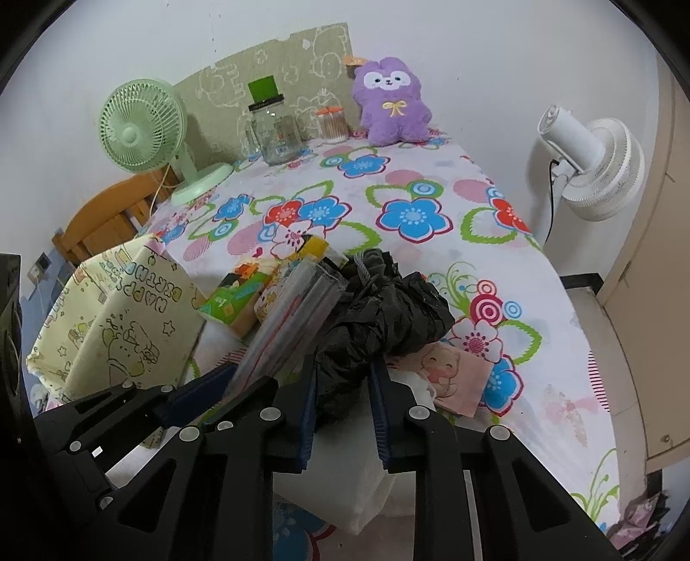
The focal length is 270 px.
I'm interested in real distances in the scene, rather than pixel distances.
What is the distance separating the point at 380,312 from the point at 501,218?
0.712 feet

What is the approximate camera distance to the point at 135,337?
0.484ft

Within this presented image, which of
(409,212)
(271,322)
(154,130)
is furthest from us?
(154,130)

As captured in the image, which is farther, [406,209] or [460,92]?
[460,92]

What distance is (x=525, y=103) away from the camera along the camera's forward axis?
0.411 meters

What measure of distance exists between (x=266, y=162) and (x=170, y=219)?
238 mm

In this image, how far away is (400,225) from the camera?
0.264 m

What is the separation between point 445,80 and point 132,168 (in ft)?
2.318

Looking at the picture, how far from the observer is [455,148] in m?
0.385

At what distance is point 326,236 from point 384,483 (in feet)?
0.770

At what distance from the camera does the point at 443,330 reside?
0.139 m

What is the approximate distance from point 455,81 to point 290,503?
29.03 inches

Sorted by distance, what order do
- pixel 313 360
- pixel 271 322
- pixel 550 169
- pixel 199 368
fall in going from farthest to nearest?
pixel 550 169 > pixel 199 368 > pixel 271 322 > pixel 313 360

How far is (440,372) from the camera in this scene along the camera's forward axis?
149 mm

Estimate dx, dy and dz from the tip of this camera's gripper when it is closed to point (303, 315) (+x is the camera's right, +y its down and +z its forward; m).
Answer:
(-0.021, -0.026, 0.007)

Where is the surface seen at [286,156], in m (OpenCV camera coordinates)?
(-0.110, -0.274, 0.463)

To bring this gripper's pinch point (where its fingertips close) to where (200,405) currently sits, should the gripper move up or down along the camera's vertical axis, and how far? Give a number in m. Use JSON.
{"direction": "down", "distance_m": 0.021}

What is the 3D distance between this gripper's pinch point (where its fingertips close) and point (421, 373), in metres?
0.054

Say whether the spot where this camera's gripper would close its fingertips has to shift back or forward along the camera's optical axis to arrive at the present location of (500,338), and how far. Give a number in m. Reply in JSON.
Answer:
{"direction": "forward", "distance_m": 0.033}

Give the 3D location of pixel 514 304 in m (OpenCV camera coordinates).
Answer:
(0.133, 0.006, 0.176)

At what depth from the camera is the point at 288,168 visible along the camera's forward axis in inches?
17.64

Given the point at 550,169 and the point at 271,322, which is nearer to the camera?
the point at 271,322

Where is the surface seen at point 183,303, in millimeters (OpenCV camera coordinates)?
(-140, 7, 203)

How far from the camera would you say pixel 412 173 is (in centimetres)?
33.9

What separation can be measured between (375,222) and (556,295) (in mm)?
194

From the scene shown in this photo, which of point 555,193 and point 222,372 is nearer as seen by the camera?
point 222,372

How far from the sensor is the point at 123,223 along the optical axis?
2.255ft
